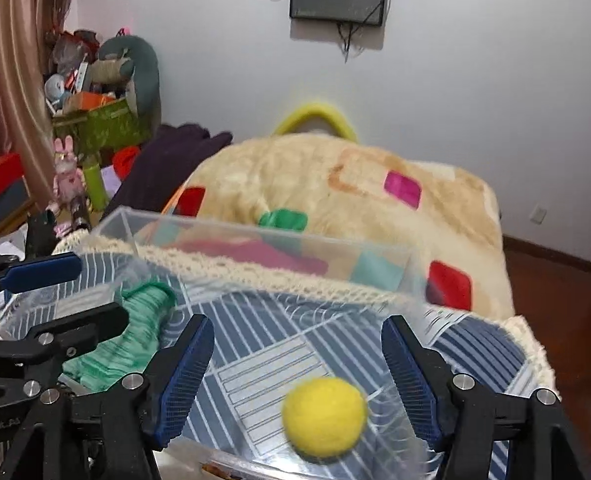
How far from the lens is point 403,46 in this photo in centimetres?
105.1

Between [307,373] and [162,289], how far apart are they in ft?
0.422

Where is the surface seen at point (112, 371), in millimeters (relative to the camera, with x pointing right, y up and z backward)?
(-123, -88, -165)

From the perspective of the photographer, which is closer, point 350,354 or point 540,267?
point 350,354

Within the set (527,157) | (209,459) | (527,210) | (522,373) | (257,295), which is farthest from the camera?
(527,210)

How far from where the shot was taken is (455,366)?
0.591 ft

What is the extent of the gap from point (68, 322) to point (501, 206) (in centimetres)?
170.7

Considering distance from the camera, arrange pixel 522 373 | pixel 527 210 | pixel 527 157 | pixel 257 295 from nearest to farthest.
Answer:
pixel 522 373 < pixel 257 295 < pixel 527 157 < pixel 527 210

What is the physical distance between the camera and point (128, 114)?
1.333 metres

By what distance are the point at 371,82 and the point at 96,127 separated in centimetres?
129.7

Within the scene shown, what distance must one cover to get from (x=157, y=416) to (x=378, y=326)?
0.204 metres

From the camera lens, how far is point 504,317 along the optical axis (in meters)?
0.407

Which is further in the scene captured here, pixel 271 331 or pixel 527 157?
pixel 527 157

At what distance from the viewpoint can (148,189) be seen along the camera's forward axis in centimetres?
63.6

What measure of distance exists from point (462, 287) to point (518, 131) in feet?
3.837

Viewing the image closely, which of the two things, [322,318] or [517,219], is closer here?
[322,318]

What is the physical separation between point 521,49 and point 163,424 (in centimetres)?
156.5

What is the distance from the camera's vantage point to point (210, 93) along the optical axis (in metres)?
1.410

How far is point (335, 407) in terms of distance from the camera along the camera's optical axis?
13.9 centimetres

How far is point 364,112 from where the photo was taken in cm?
128.7

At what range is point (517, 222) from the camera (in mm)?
1340

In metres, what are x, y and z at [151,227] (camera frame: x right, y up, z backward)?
(-0.127, 0.012, -0.249)

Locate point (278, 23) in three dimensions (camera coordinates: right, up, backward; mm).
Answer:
(-77, 976, -1127)
